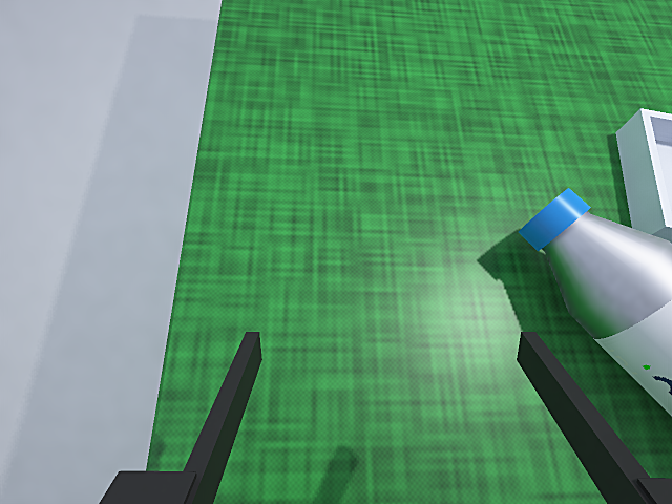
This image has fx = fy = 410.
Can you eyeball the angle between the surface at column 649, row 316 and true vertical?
43°
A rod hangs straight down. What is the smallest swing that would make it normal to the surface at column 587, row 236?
34°
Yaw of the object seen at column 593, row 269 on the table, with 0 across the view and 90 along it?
52°
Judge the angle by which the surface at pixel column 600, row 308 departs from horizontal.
74°
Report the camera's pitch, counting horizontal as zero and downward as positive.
65°
